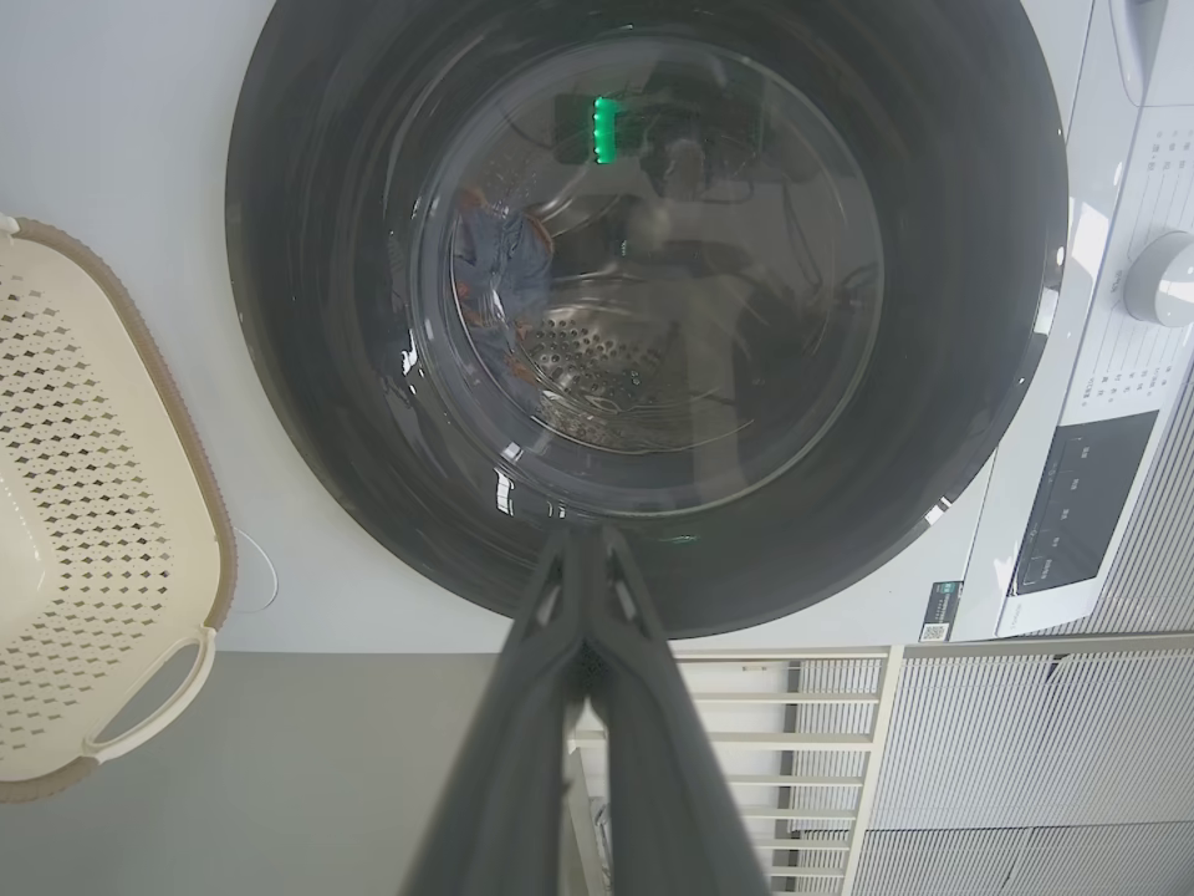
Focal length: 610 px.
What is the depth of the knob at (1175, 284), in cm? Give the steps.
Real size ≈ 5.6 cm
Edge pixels: (1167, 326), (1187, 232)
Size in pixels = √((1187 - 1167)² + (326 - 232)²) = 96 px
Distance from the camera = focal length × real size / size in pixels = 610 × 5.6 / 96 = 35.6 cm
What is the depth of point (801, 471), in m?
0.423
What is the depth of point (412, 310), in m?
0.404
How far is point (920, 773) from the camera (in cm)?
185.7
